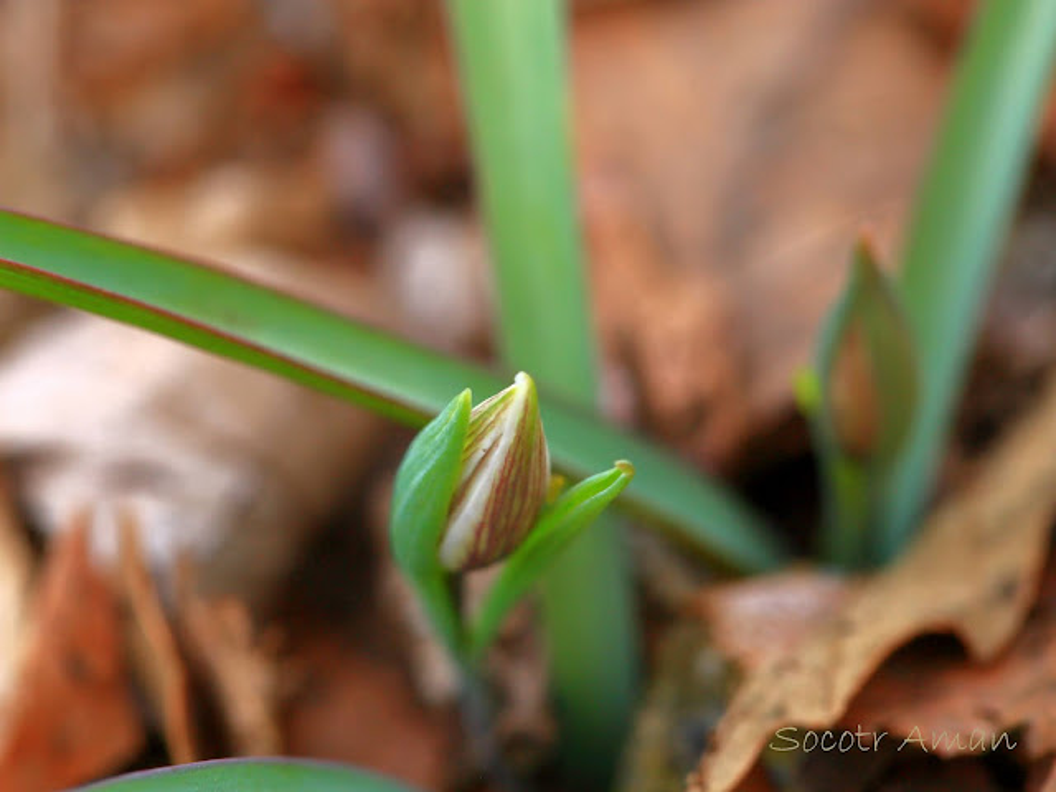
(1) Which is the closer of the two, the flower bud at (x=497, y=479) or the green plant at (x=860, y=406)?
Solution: flower bud
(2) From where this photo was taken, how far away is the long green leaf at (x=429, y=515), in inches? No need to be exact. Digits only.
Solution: 6
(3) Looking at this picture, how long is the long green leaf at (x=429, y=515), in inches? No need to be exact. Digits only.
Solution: 1
